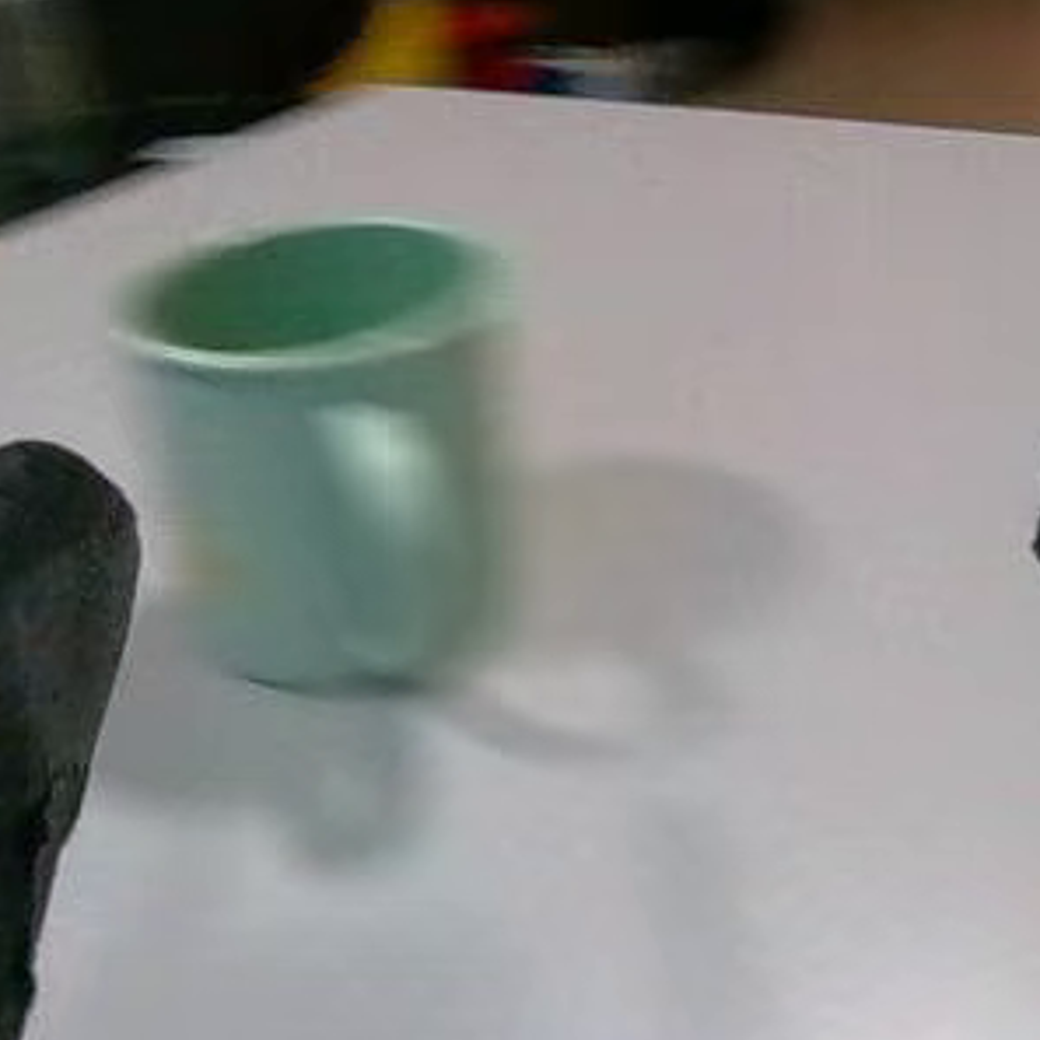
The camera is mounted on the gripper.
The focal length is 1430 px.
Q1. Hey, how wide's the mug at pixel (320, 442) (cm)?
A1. 6.9

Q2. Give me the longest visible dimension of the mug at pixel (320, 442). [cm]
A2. 10.6

